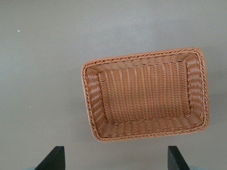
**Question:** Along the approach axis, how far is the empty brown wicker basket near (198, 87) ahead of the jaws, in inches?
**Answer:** Around 13.7 inches forward.

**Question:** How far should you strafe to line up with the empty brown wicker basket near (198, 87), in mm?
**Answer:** Probably 216 millimeters to the right.

